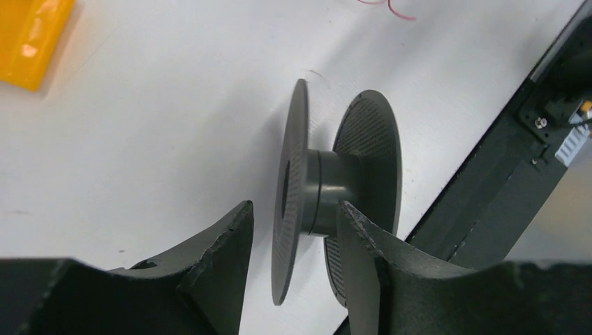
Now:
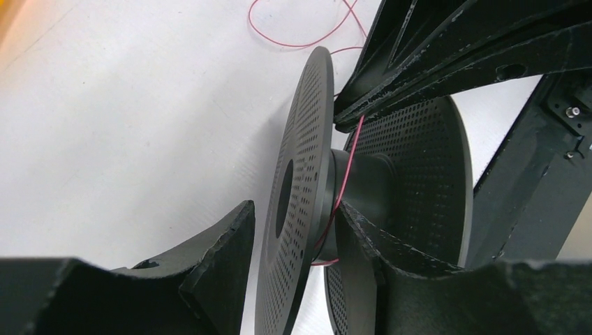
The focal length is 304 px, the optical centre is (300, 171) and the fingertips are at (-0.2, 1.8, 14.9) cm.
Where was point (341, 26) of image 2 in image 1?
[331, 49]
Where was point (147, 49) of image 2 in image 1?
[170, 68]
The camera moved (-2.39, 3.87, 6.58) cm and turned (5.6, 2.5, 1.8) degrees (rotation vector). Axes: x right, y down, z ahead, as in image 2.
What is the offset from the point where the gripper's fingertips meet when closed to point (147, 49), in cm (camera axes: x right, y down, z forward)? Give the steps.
Match in image 1: (170, 68)
Lens distortion: small
Without the rotation = (170, 68) rotated by (-5.6, -2.5, -1.8) degrees = (155, 103)
Shift in y = 103 - 49 = 54 px
Pixels from centre = 103 - 171 = -68 px
Depth = (focal length * move down - pixels from centre * move ahead) / shift = (304 * 3.87 - (-68) * 6.58) / 54 = (1176.48 - (-447.44)) / 54 = 1623.92 / 54 = 30.1 cm
Right of the camera ≈ -15.3 cm
Down from the camera ≈ -12.3 cm
From the fingertips = (right, down, depth) - fingertips = (-15.3, -12.3, 30.1) - (-0.2, 1.8, 14.9) = (-15.1, -14.1, 15.2) cm
Between the fingers? no
